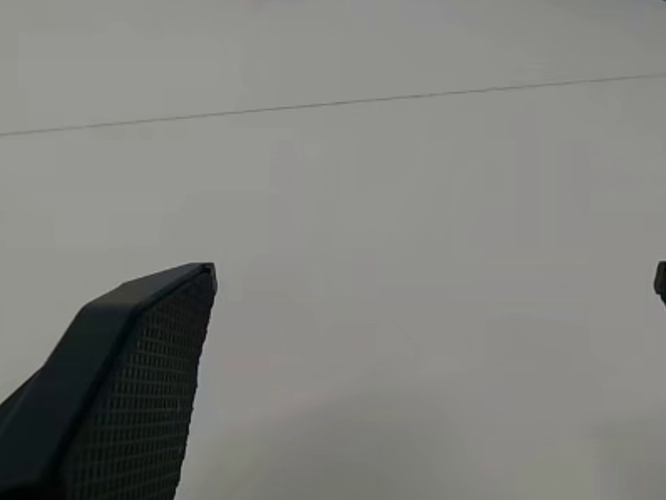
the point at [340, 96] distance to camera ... 335 millimeters
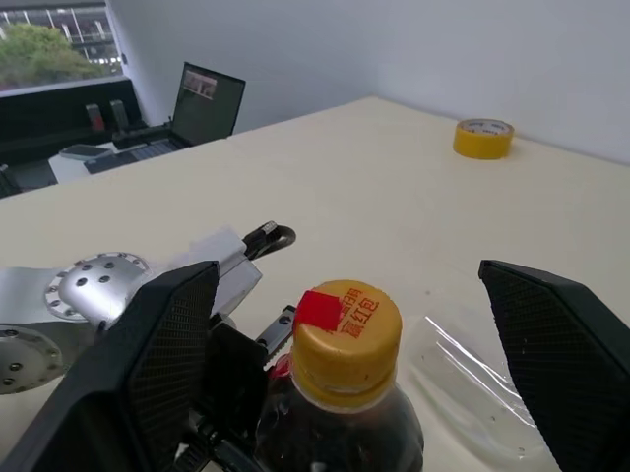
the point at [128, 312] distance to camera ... 70 millimeters
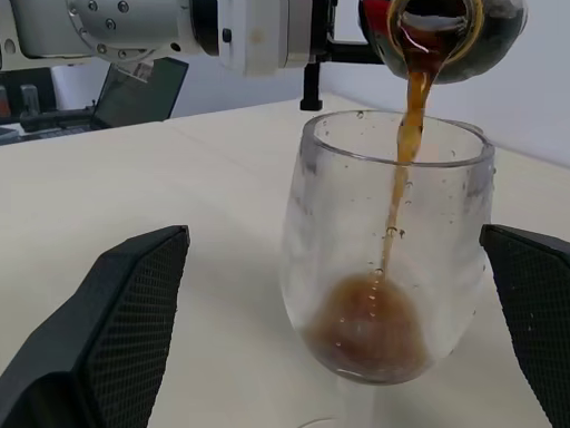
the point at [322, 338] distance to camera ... 150 millimeters
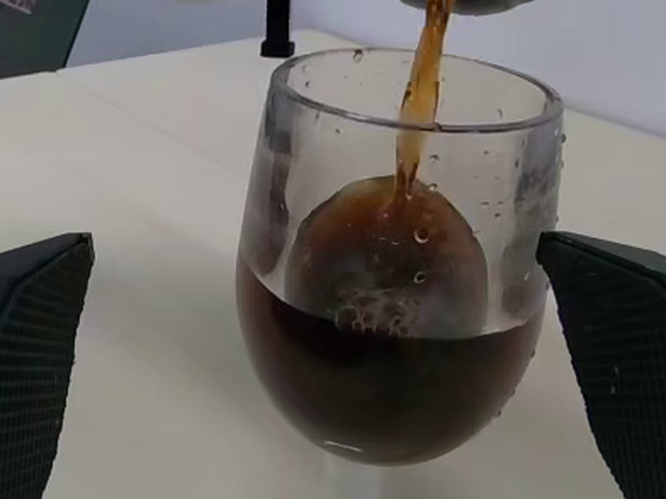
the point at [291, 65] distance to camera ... 146 millimeters
